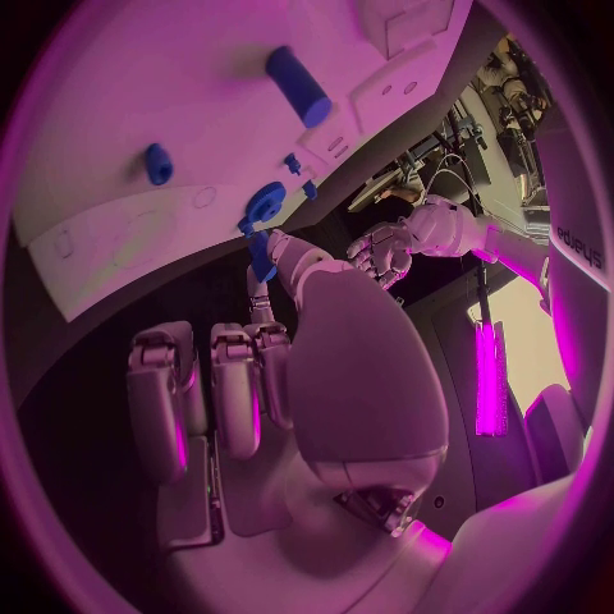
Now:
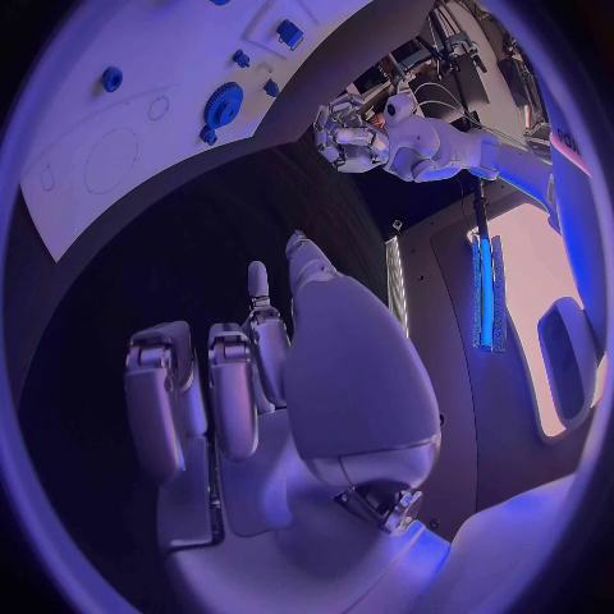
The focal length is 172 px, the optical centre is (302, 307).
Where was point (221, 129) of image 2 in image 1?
[259, 223]
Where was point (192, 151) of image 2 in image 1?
[227, 237]
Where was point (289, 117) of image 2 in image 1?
[315, 207]
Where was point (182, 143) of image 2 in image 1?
[219, 230]
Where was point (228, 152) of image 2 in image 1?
[257, 237]
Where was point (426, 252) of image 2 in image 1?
[428, 330]
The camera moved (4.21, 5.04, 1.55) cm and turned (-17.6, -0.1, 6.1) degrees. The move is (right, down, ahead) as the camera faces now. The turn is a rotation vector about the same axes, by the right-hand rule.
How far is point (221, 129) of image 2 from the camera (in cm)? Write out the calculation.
Same point in image 1: (259, 223)
Lens distortion: too large to triangulate
Depth by eye ≈ 20.6 cm
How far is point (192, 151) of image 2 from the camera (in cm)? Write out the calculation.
Same point in image 1: (227, 237)
Lens distortion: too large to triangulate
Depth by eye ≈ 18.8 cm
